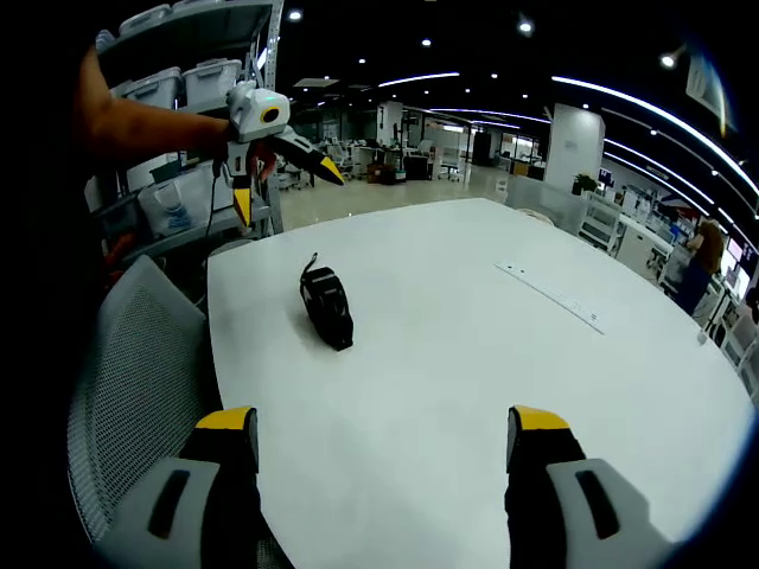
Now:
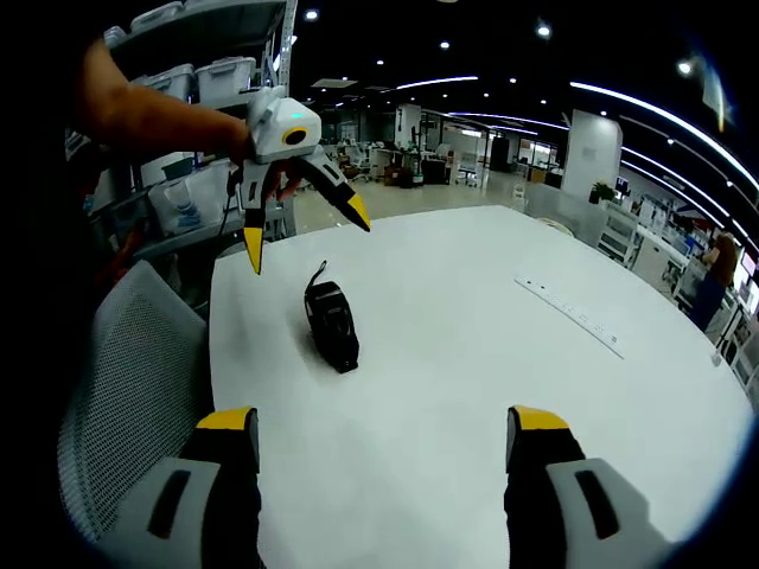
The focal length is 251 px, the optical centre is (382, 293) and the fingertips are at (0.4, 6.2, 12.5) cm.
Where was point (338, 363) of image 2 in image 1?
[334, 341]
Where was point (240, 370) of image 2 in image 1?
[242, 357]
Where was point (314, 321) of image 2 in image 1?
[311, 305]
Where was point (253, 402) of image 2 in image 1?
[252, 401]
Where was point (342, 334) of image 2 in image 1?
[338, 315]
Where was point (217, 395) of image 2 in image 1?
[221, 386]
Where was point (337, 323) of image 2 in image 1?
[334, 303]
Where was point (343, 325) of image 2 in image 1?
[339, 305]
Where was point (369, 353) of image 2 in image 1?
[362, 343]
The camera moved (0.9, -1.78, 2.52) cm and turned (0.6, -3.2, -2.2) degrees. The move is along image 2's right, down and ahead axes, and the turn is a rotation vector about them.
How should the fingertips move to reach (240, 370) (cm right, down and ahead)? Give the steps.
Same point in image 1: (242, 357)
Lens distortion: too large to triangulate
Depth by eye ≈ 28.2 cm
Right of the camera ≈ -18.7 cm
Down from the camera ≈ 10.1 cm
Offset = (right, down, depth) - fingertips = (-18.7, 10.1, 28.2) - (0.4, 6.2, 12.5) = (-19.1, 3.9, 15.7) cm
Is that point where the fingertips would close? no
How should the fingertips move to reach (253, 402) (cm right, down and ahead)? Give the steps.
Same point in image 1: (252, 401)
Lens distortion: too large to triangulate
Depth by eye ≈ 24.6 cm
Right of the camera ≈ -15.1 cm
Down from the camera ≈ 12.7 cm
Offset = (right, down, depth) - fingertips = (-15.1, 12.7, 24.6) - (0.4, 6.2, 12.5) = (-15.5, 6.5, 12.1) cm
Is that point where the fingertips would close? no
